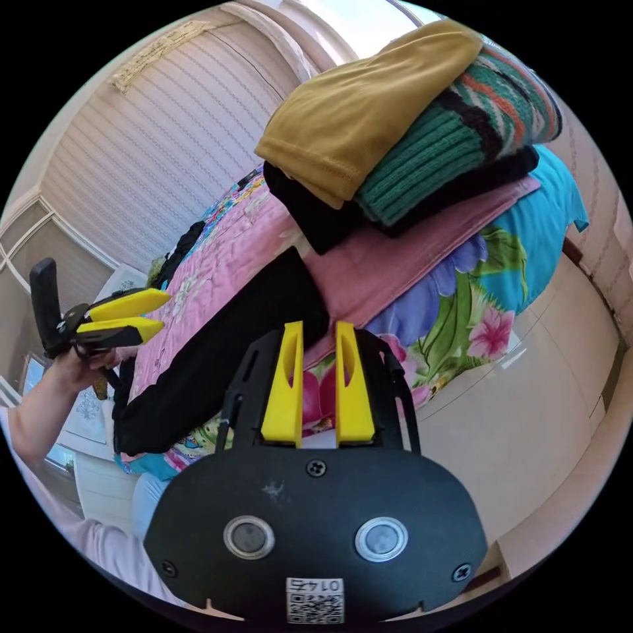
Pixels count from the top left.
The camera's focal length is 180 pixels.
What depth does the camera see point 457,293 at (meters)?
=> 0.131 meters, roughly.
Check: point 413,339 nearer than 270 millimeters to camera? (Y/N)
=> Y
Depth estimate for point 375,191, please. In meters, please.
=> 0.099 meters or so.
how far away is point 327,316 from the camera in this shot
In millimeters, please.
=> Maybe 168 millimeters.
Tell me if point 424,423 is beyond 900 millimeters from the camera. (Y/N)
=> N
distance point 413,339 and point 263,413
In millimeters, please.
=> Somewhere around 133 millimeters.
